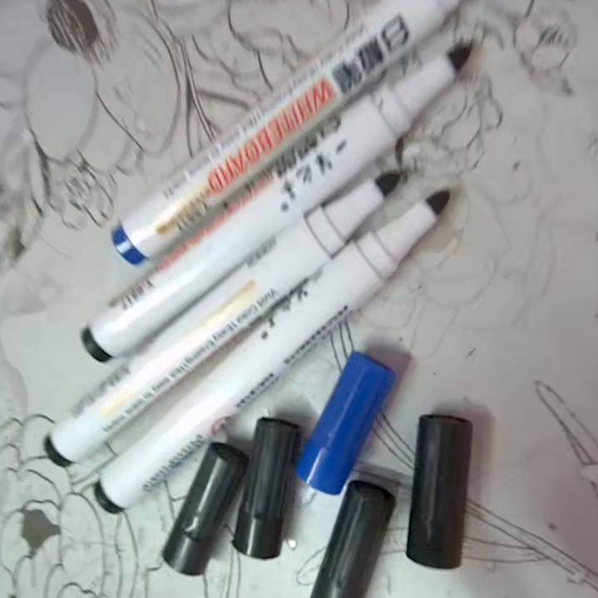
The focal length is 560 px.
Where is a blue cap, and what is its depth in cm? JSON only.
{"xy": [348, 425], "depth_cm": 14.4}
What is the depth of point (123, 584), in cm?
17.9
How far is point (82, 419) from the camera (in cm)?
16.6
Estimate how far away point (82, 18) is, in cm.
17.4
